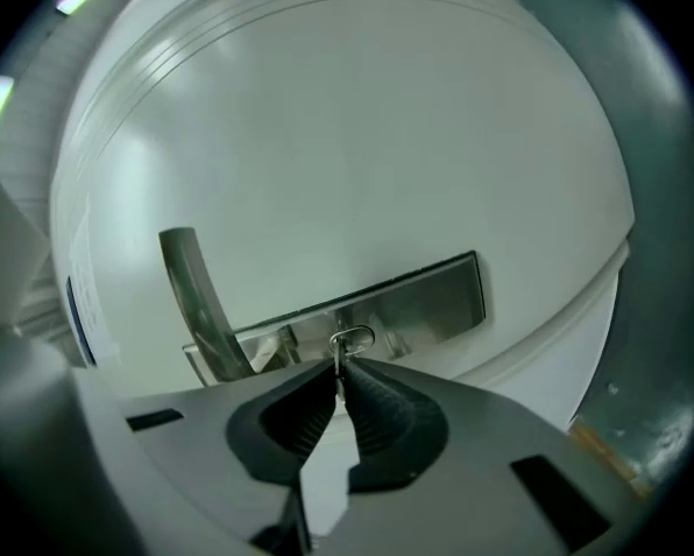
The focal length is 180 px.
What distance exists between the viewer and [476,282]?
15.9 centimetres

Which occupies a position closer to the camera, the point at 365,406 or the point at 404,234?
the point at 365,406

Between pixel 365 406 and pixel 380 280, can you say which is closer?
pixel 365 406

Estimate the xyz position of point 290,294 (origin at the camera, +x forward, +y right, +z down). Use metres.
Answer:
(0.156, -0.051, 0.015)

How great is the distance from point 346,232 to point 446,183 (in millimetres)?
104

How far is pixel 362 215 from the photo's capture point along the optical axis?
14.4 cm

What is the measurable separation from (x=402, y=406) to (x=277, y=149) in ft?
0.66

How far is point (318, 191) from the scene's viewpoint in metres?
0.14

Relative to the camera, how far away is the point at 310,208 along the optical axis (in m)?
0.14

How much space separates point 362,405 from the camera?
9.2 centimetres

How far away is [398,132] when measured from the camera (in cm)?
12.8

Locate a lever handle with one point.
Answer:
[198, 304]

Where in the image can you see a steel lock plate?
(432, 300)

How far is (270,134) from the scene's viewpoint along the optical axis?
0.13 m

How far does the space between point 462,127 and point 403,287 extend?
6.95 inches

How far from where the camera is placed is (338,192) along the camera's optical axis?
0.14 m

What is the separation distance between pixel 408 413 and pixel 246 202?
0.19 meters

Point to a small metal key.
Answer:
[340,354]

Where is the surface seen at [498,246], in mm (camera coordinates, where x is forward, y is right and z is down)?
(152, 160, -32)
